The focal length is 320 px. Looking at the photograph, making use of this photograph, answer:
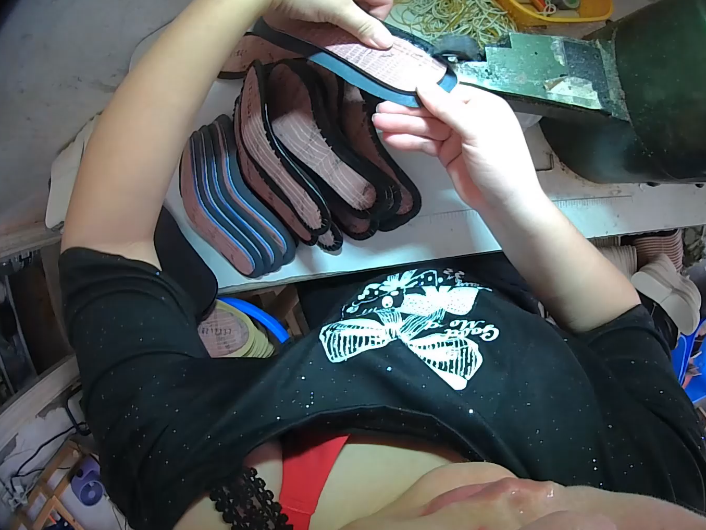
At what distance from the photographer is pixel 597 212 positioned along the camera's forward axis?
0.38m

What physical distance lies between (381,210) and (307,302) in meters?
0.25

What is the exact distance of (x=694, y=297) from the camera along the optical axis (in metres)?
0.50

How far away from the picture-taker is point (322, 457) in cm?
18.0

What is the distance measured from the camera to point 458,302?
0.921ft

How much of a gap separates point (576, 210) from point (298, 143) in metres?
0.39

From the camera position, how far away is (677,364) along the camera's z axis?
84.5cm

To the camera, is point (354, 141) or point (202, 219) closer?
point (354, 141)

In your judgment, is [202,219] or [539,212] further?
[202,219]

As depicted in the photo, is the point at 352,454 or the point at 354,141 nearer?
the point at 352,454

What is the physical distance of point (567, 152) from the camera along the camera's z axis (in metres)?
0.36

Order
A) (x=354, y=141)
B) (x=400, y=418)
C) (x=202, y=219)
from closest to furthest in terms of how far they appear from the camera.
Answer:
(x=400, y=418) → (x=354, y=141) → (x=202, y=219)

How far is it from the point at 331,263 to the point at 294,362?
9.45 inches

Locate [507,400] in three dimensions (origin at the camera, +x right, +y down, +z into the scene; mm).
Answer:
(97, 89, 176)

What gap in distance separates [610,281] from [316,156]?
331 mm

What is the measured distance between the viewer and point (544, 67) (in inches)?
7.77

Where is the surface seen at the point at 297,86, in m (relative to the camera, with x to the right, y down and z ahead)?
(-0.070, -0.194, 0.311)

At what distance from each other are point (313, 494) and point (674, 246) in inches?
43.65

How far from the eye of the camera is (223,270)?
1.497ft

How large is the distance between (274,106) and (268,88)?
1.35 inches

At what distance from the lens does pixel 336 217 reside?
0.41 metres

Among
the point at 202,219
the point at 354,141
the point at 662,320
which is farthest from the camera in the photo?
the point at 662,320

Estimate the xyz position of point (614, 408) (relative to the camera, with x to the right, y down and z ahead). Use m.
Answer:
(0.162, 0.092, 0.136)
